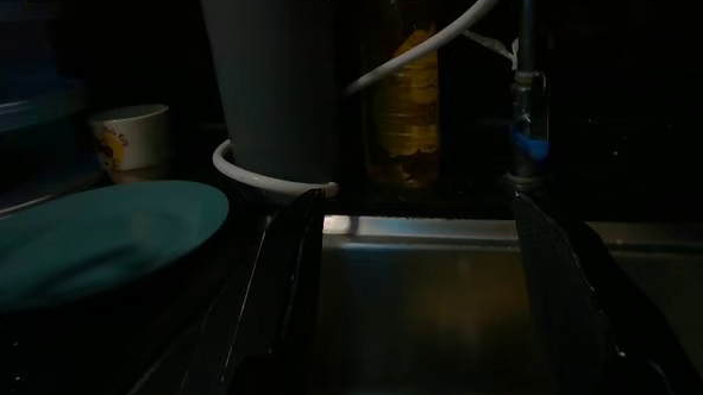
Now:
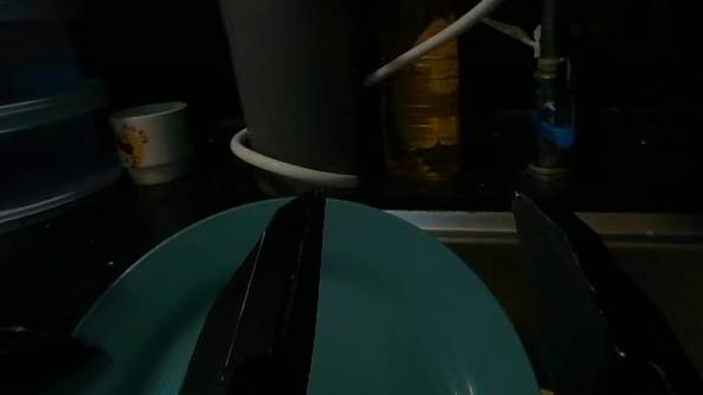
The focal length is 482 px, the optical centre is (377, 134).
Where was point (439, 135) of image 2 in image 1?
[419, 142]
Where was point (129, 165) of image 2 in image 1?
[108, 168]
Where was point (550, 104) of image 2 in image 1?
[526, 115]
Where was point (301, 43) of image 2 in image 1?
[283, 52]
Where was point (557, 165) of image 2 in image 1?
[532, 175]
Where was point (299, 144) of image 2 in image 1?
[280, 151]
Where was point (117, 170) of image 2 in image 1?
[96, 173]
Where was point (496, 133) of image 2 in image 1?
[474, 141]
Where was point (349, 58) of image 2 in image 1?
[331, 67]
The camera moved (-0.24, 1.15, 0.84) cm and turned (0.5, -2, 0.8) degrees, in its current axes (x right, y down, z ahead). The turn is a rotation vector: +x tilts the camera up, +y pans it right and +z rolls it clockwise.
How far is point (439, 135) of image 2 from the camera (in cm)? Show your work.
Same point in image 1: (419, 142)
Lens distortion: small
With the camera's turn undone = (419, 142) rotated by (-0.5, 2, -0.8) degrees = (436, 146)
Shift in y = 146 - 135 = 11 px
Pixels from centre = 146 - 134 = 12 px
Depth = (focal length * move down - pixels from centre * move ahead) / shift = (482 * 1.15 - 12 * 0.84) / 11 = (554.3 - 10.08) / 11 = 544.22 / 11 = 49.5 cm
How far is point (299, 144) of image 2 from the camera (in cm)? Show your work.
Same point in image 1: (280, 151)
Lens distortion: small
With the camera's turn undone = (280, 151) rotated by (-0.5, 2, -0.8) degrees = (298, 156)
Shift in y = 156 - 144 = 12 px
Pixels from centre = 156 - 134 = 22 px
Depth = (focal length * move down - pixels from centre * move ahead) / shift = (482 * 1.15 - 22 * 0.84) / 12 = (554.3 - 18.48) / 12 = 535.82 / 12 = 44.7 cm
